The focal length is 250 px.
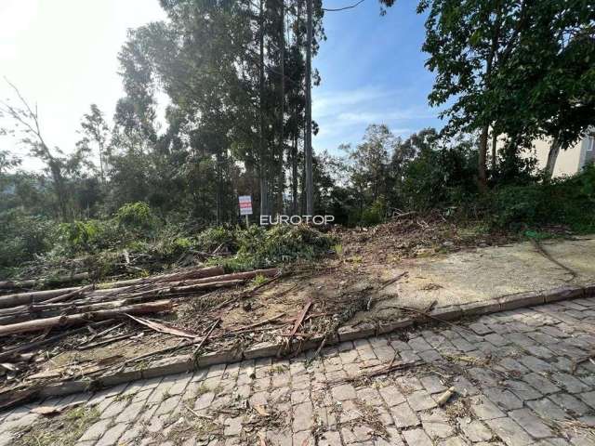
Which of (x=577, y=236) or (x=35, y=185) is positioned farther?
(x=35, y=185)

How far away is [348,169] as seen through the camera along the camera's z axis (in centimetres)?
2205

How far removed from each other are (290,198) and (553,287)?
17.8 m

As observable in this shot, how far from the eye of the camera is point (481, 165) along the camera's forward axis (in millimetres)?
7777

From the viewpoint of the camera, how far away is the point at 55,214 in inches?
758

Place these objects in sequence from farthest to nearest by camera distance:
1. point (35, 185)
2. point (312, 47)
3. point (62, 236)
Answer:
point (35, 185)
point (312, 47)
point (62, 236)

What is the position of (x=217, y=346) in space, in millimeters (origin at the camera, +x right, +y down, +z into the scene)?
(-820, 1256, 2562)

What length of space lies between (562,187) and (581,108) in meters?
2.00

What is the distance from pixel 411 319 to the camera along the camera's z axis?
8.61 ft

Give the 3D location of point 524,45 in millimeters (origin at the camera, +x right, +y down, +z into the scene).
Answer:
(5194, -4046, 5742)

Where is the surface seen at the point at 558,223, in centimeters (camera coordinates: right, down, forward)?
(599, 1, 577)

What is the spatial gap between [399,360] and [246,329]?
5.16ft

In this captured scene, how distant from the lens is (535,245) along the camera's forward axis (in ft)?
15.5

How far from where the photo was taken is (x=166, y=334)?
2.91 metres

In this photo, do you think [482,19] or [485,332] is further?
[482,19]

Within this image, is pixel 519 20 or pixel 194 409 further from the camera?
pixel 519 20

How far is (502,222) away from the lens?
5.86m

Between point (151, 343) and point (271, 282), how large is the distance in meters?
1.86

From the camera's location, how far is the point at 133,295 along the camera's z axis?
3.83 m

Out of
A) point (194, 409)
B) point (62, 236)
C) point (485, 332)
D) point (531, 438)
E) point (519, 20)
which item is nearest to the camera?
point (531, 438)

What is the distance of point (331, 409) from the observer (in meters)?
1.76

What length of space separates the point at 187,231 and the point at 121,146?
15.1m

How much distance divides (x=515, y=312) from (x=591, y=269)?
177 centimetres
